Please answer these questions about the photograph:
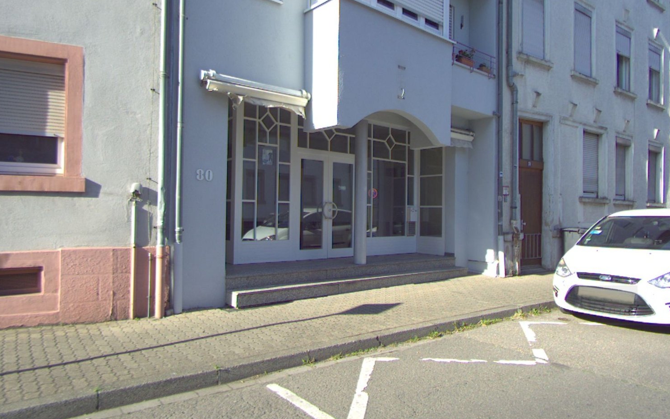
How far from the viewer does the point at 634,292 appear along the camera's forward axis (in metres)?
5.83

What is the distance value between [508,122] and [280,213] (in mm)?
5849

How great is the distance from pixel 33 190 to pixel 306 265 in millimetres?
4100

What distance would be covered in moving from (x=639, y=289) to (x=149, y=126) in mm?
6549

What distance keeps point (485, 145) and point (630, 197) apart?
7588 mm

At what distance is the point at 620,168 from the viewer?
14.4 m

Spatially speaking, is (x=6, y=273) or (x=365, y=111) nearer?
(x=6, y=273)

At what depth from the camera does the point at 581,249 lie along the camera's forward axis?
22.4 ft

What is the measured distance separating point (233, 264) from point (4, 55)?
4.31 metres

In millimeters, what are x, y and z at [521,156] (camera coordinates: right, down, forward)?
(4538, -1236, 11094)

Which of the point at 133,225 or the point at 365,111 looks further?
the point at 365,111

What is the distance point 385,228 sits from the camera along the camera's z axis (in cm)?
1168

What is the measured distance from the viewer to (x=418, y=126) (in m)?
8.27

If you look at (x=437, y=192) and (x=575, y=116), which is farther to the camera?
(x=575, y=116)

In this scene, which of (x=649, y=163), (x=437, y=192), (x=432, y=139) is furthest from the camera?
(x=649, y=163)

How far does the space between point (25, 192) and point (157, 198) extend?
1.46m

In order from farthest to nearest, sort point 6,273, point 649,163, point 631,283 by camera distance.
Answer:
point 649,163 → point 631,283 → point 6,273

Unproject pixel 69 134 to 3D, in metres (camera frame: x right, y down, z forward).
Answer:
(-3.22, -0.88, 5.21)

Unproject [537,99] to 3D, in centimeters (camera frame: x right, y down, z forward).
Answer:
(496, -260, 1119)

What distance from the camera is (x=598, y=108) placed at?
1322cm

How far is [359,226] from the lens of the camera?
27.0ft

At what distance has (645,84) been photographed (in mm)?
15708

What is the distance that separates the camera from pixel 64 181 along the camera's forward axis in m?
5.15
